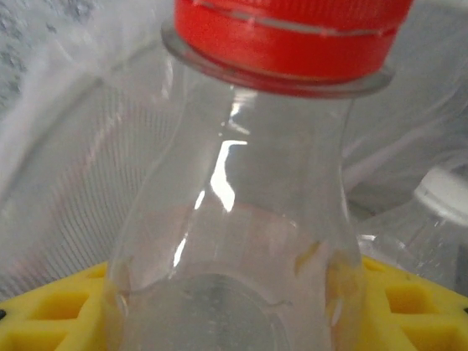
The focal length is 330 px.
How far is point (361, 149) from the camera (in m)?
0.221
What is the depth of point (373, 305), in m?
0.064
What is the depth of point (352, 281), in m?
0.073
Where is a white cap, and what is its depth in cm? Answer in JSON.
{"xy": [452, 198], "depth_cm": 16.8}
